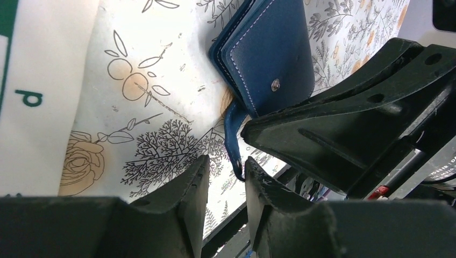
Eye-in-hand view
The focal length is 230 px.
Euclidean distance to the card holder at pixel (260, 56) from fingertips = 6.7 centimetres.
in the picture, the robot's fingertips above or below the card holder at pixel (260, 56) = Below.
